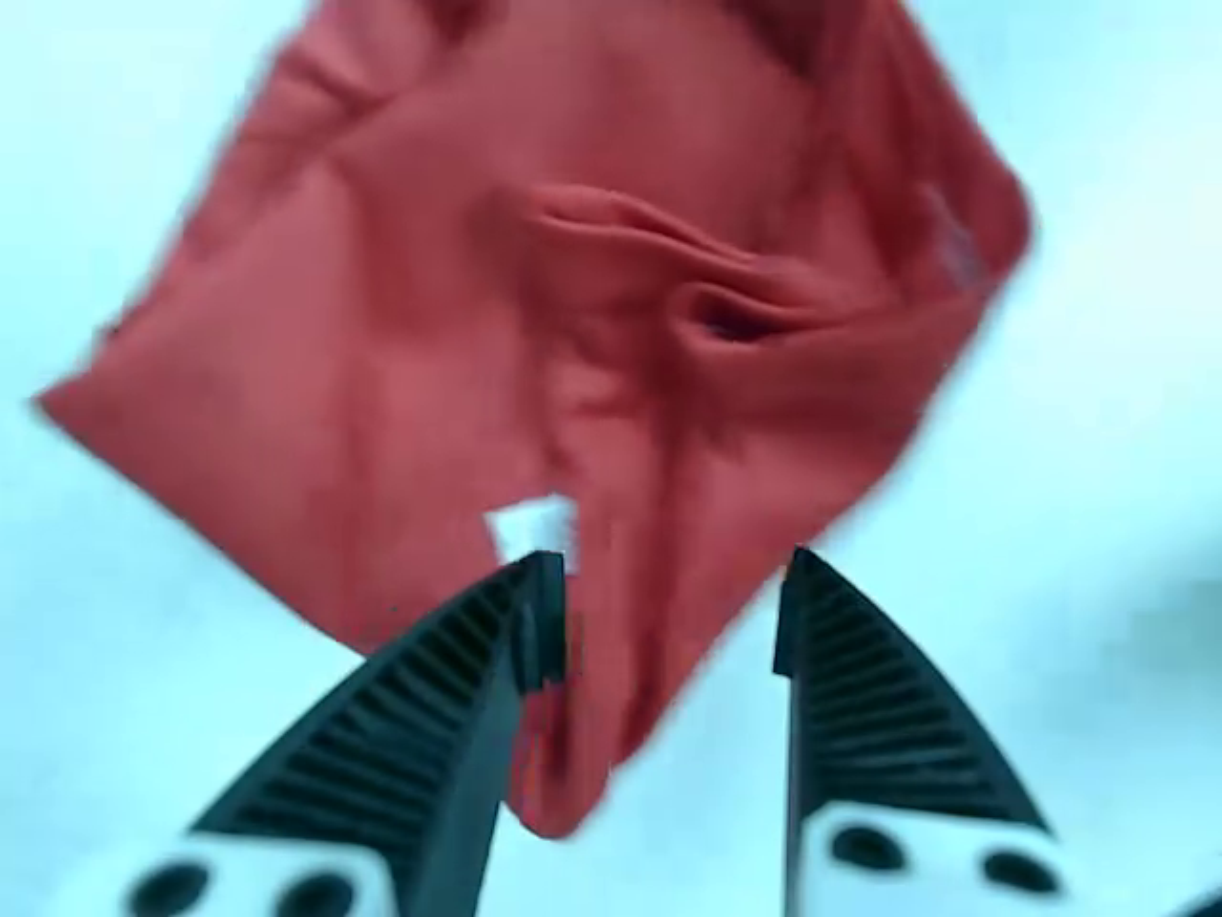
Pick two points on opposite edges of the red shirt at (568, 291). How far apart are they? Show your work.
Actual size ≈ 15.3 cm
Edges: (285, 49), (834, 518)
Size in pixels = √((834 − 285)² + (518 − 49)²) = 722 px
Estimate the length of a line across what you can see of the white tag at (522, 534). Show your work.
Actual size ≈ 1.9 cm
Edges: (494, 536), (574, 533)
Size in pixels = √((574 − 494)² + (536 − 533)²) = 80 px
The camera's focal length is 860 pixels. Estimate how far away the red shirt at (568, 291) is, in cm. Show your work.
Distance = focal length × actual size / size in pixels = 860 × 15.3 / 722 = 18.2 cm
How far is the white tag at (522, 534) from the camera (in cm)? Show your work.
Distance = focal length × actual size / size in pixels = 860 × 1.9 / 80 = 20.4 cm
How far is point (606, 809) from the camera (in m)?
0.237
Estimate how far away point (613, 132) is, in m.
0.176
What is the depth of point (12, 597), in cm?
22.2
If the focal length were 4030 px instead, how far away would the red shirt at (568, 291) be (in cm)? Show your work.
Distance = focal length × actual size / size in pixels = 4030 × 15.3 / 722 = 85.4 cm
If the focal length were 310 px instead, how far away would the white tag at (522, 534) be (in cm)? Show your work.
Distance = focal length × actual size / size in pixels = 310 × 1.9 / 80 = 7.4 cm
